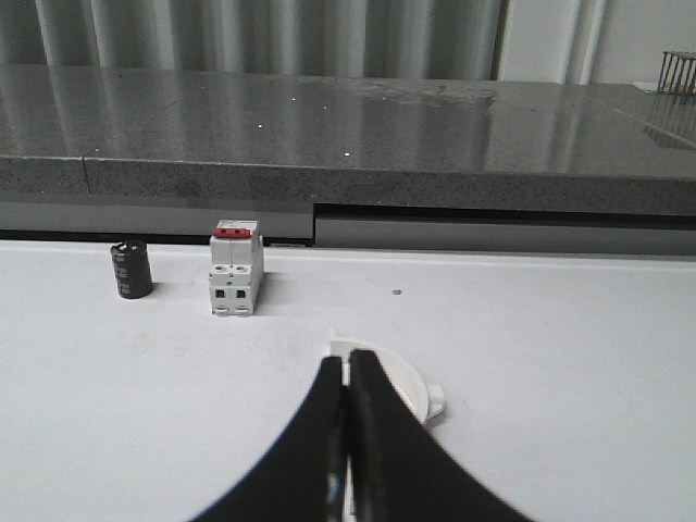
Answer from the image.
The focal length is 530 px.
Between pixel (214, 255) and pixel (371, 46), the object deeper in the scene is pixel (371, 46).
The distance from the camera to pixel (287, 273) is 53.7 cm.
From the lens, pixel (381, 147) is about 60.9 cm away.
